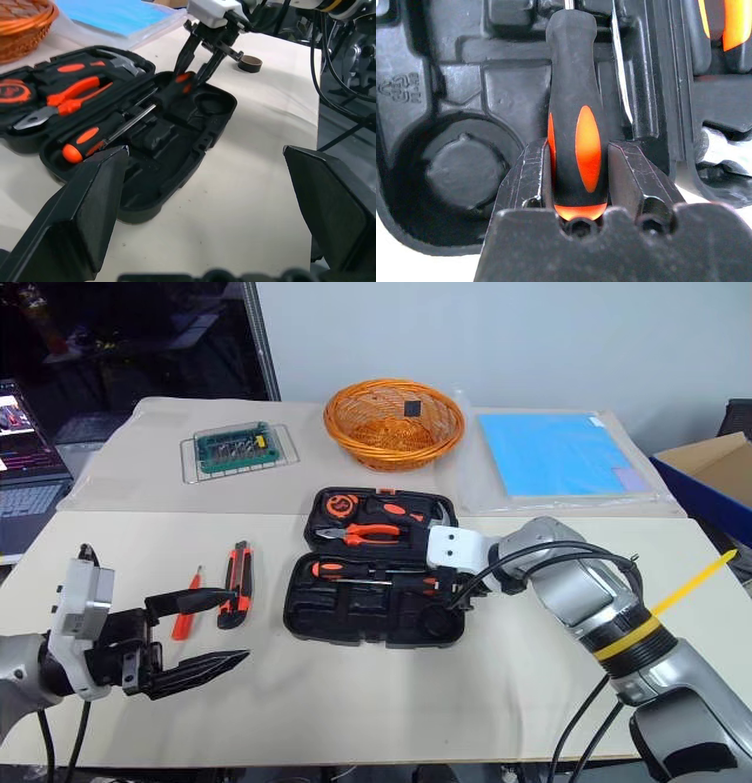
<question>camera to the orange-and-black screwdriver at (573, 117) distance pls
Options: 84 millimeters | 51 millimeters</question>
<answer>84 millimeters</answer>
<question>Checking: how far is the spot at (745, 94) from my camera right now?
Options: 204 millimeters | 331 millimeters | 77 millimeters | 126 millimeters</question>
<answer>126 millimeters</answer>
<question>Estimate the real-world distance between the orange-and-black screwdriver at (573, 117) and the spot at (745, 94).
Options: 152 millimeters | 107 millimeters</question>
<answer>107 millimeters</answer>
